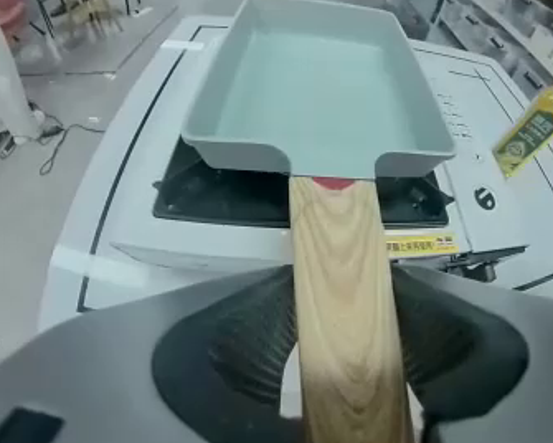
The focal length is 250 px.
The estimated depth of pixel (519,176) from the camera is 0.271 m.
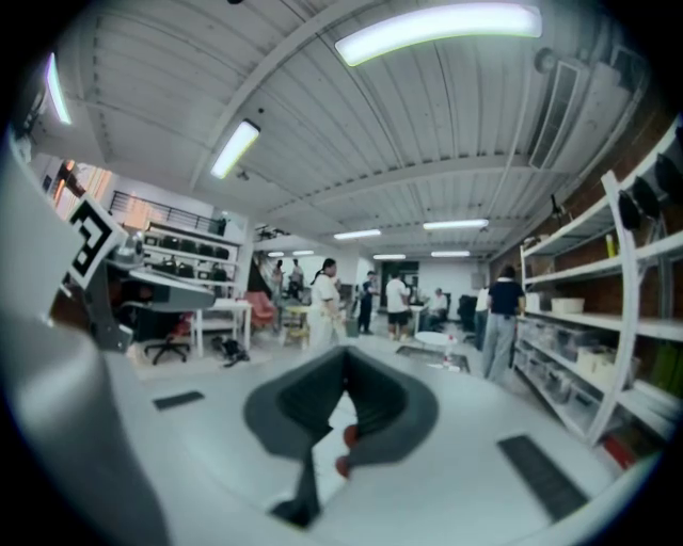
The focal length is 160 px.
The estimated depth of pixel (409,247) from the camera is 5.647 m.
